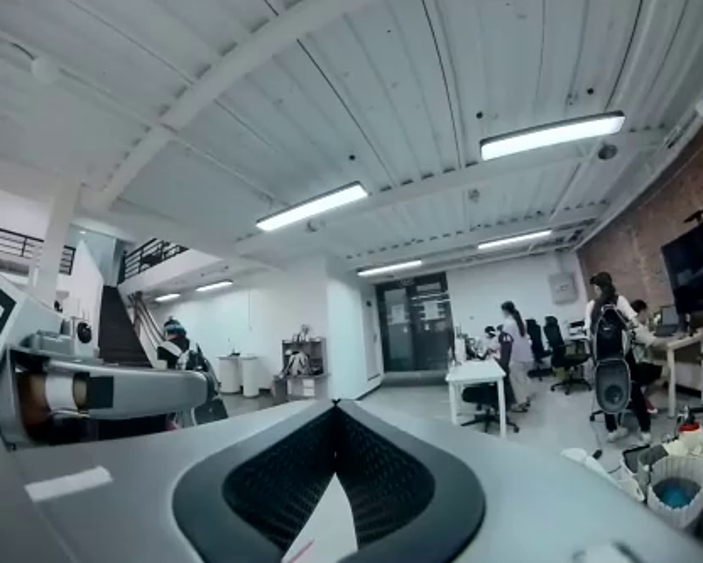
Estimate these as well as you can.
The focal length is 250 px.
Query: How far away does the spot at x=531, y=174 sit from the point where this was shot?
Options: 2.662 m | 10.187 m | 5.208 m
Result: 2.662 m
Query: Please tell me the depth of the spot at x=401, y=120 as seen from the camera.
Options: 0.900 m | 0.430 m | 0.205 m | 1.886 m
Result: 1.886 m
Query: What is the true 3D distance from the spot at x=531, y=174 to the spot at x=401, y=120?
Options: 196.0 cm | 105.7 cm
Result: 196.0 cm
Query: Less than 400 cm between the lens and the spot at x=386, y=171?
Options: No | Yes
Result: Yes
